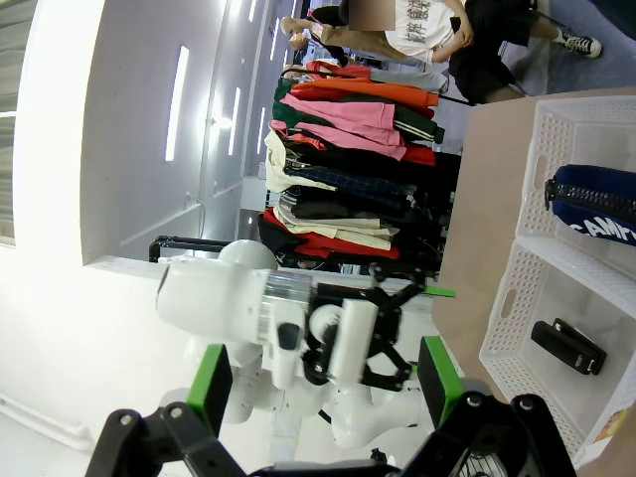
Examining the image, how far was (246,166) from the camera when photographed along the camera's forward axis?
18.303 feet

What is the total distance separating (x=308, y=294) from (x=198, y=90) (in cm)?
347.7

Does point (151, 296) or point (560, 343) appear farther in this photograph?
point (151, 296)

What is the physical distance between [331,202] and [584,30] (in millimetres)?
1643

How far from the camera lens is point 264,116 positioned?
566.3 centimetres

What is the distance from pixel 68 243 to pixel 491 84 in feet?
7.87

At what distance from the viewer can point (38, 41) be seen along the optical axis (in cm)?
142.4

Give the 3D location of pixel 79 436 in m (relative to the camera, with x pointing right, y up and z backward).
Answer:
(-1.753, -1.412, -1.961)

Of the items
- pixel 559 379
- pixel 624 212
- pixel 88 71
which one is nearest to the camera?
pixel 624 212

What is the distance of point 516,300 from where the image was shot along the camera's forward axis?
1.704 ft

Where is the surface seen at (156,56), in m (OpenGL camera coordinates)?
(-1.211, 1.401, -2.251)

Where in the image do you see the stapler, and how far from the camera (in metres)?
(566,346), 0.374 metres

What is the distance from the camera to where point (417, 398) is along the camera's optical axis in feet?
2.95

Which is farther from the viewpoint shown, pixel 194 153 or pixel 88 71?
pixel 194 153

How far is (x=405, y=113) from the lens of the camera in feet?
5.45

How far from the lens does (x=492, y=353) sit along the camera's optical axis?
1.790 feet

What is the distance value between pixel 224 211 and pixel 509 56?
3.93 metres

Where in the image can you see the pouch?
[596, 213]

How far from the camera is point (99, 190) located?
189.9 centimetres
